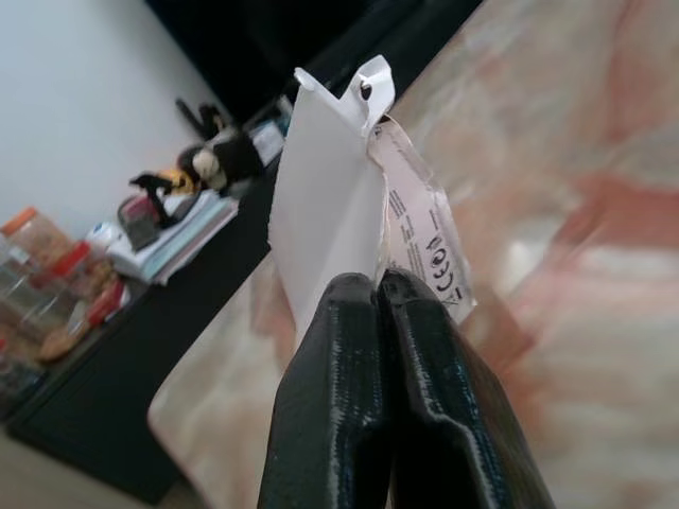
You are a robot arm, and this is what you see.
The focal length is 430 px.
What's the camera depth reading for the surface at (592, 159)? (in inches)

6.6

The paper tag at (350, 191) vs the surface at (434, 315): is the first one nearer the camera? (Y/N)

N

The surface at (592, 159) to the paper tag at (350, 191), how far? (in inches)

4.2

